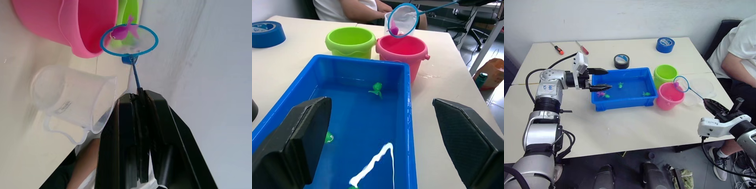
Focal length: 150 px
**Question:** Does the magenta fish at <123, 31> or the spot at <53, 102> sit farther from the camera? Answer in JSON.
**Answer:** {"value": "spot at <53, 102>"}

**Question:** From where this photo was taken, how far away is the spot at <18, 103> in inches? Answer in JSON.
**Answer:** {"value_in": 8.4}

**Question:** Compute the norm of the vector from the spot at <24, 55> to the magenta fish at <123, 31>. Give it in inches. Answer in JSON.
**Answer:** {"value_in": 5.3}

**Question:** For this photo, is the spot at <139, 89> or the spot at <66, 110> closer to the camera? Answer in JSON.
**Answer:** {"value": "spot at <139, 89>"}

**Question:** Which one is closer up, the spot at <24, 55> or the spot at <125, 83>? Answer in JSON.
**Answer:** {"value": "spot at <24, 55>"}

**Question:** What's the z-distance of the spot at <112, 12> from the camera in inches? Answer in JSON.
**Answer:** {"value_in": 8.8}

